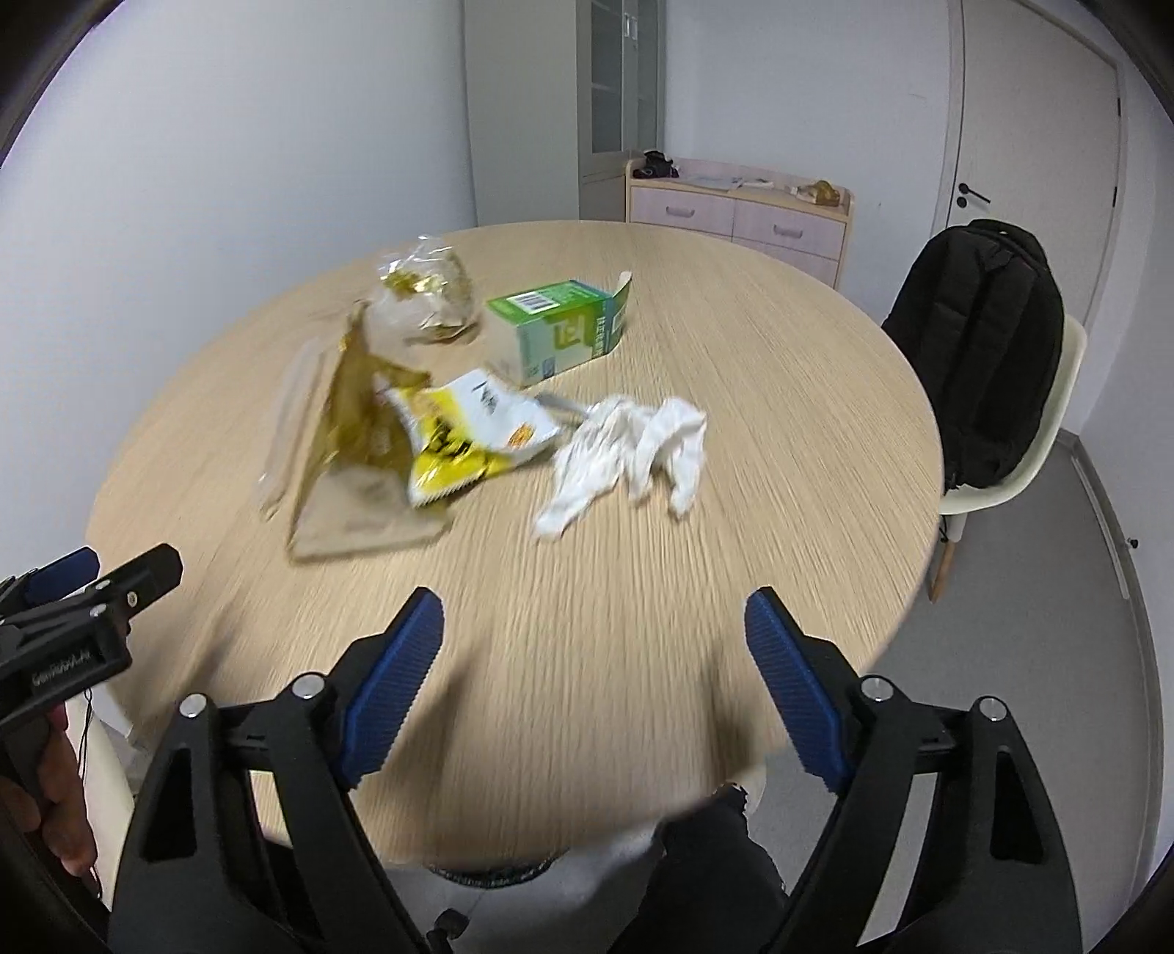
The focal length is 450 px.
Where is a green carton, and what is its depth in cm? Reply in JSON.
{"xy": [540, 332], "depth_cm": 26.4}
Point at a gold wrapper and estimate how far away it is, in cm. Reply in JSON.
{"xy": [352, 505], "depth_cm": 16.4}
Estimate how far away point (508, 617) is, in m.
0.168
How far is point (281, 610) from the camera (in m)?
0.164
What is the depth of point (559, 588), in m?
0.178
